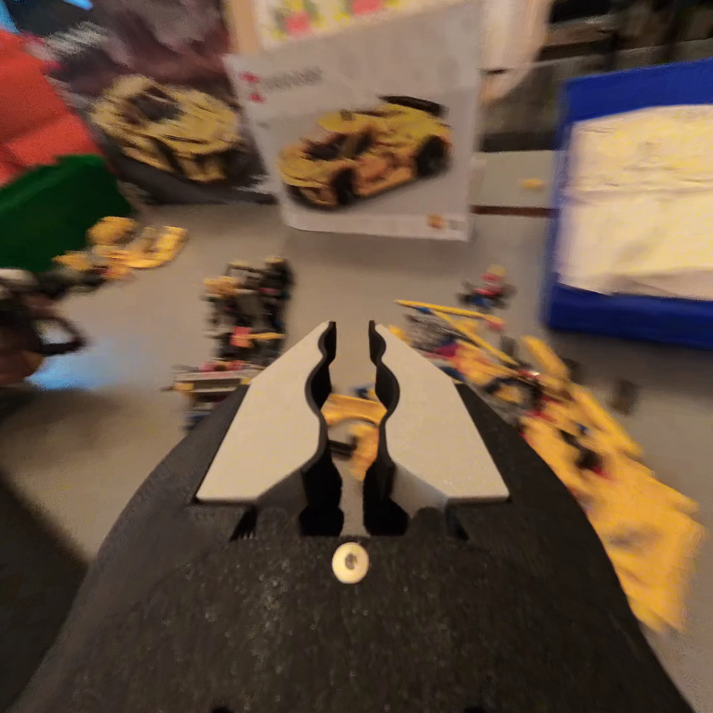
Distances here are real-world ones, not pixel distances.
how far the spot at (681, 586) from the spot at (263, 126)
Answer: Approximately 0.533 meters
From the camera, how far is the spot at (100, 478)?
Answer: Approximately 0.269 meters
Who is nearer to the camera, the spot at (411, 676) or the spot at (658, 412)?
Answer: The spot at (411, 676)
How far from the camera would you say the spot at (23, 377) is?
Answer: Approximately 0.309 meters
